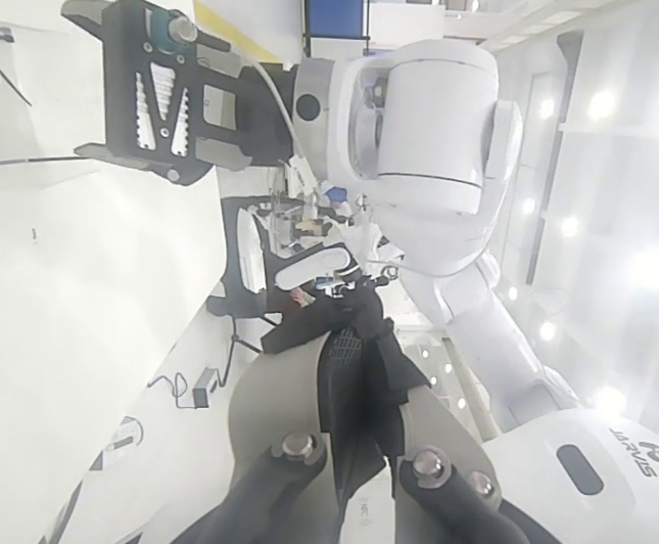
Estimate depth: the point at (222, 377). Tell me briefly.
Around 117.0 in.

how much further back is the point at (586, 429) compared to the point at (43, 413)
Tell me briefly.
Roughly 2.7 in.

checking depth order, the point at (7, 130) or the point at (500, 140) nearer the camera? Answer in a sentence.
The point at (500, 140) is the nearer one.

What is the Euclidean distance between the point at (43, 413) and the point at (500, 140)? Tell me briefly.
Roughly 15.8 in in a straight line.

